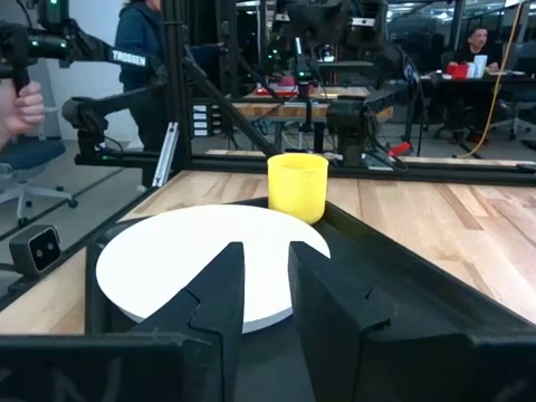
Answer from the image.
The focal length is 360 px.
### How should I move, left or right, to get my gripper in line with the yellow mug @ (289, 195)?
right

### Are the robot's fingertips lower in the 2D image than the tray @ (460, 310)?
no

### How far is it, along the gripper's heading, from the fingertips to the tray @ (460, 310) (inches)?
roughly 7.4 inches

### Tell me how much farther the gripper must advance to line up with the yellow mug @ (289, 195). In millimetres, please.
roughly 389 millimetres

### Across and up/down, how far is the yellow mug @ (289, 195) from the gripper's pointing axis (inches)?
right by 2.3 inches, down by 4.7 inches

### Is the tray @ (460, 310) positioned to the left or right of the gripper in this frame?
right

